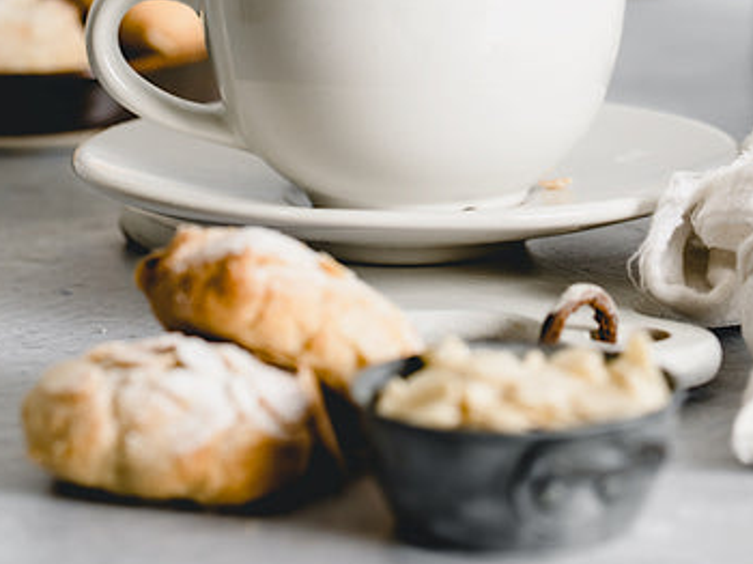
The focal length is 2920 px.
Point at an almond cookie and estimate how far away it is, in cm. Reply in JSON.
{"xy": [173, 423], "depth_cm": 57.9}
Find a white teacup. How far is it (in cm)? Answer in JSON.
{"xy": [386, 74], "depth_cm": 69.2}
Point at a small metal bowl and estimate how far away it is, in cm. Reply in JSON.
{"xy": [510, 474], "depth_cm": 55.2}
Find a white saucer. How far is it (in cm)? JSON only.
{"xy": [403, 233], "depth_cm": 68.8}
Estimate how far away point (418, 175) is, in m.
0.71
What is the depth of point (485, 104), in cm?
69.8
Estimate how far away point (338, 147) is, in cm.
70.2
